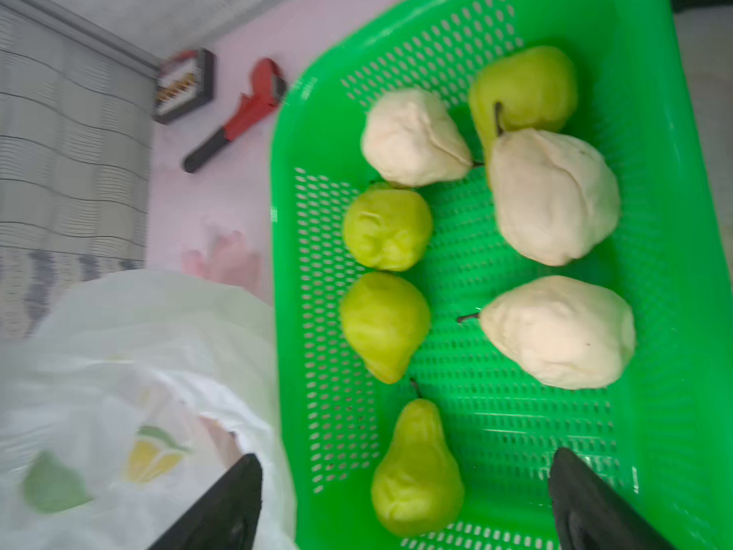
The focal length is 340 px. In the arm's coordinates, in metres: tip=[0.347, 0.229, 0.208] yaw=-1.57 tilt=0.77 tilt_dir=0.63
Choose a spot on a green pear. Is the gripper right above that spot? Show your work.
Green pear: at (417, 482)
Spot straight below the gripper: (525, 381)
Offset right in the image: about -0.065 m
Offset up in the image: about -0.063 m
Image right, in the arm's axes = (cos(yaw), sin(yaw)) = (cos(-1.57), sin(-1.57)) = (0.001, -1.000)
Image up, in the arm's axes = (-sin(yaw), cos(yaw)) = (1.000, 0.001)
Move = offset right * image right + offset up * image up = -0.065 * (0.001, -1.000) + (-0.063) * (1.000, 0.001) = (-0.063, 0.065) m
Target = tip + move = (0.347, 0.229) + (-0.063, 0.065) = (0.284, 0.294) m
Distance to move = sqrt((-0.063)^2 + 0.065^2) = 0.091 m
Lined up (within 0.02 m)? 0.091 >= 0.02, so no
